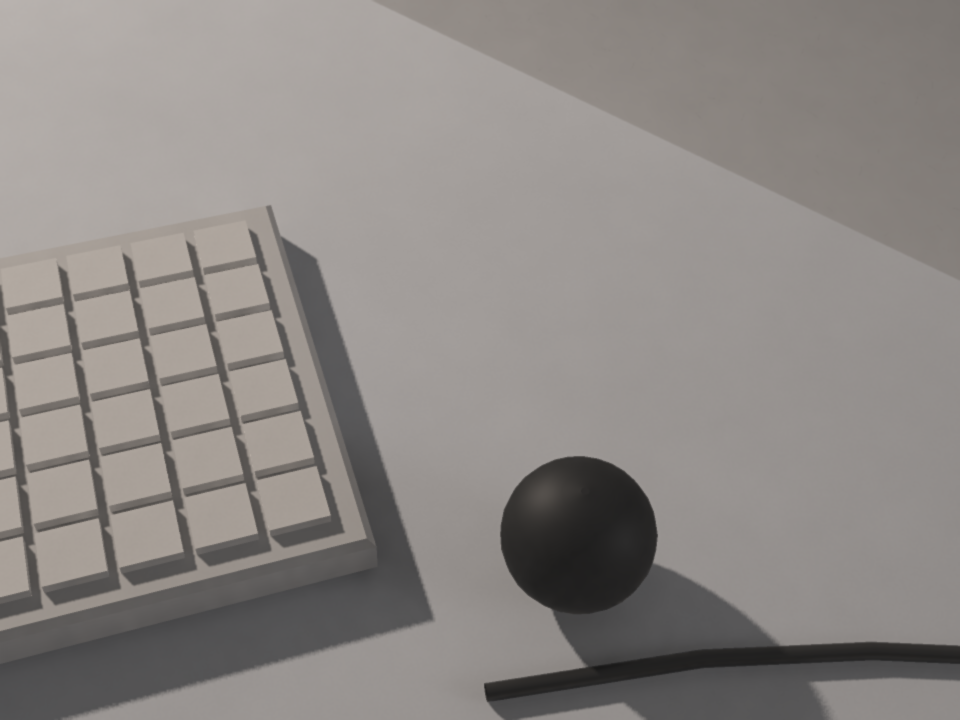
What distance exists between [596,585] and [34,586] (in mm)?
139

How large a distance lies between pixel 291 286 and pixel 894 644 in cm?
19.6

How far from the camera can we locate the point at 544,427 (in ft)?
1.280

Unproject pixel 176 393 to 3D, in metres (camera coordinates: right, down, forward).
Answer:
(-0.083, 0.009, 0.373)

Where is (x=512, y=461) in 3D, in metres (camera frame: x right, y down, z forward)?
(0.009, 0.029, 0.382)

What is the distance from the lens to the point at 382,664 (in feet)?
1.122

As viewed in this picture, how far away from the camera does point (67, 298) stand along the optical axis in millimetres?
398

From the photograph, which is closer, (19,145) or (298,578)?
(298,578)

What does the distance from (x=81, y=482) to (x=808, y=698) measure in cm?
19.4

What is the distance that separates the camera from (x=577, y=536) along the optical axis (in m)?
0.325

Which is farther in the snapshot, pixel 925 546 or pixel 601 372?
pixel 601 372

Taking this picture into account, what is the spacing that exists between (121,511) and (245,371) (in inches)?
2.07

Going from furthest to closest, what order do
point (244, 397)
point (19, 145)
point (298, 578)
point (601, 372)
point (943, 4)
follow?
point (943, 4) > point (19, 145) > point (601, 372) > point (244, 397) > point (298, 578)

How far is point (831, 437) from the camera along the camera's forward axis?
390 mm

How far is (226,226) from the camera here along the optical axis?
1.357ft

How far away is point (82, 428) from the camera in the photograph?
365 mm

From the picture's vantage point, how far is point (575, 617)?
352 mm

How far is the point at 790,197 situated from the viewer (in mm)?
1649

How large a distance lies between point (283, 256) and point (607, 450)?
115 millimetres

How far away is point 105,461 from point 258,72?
0.183m

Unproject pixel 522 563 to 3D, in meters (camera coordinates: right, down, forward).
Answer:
(0.010, 0.050, 0.332)

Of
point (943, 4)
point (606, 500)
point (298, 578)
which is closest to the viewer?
point (606, 500)

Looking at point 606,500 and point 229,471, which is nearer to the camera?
point 606,500
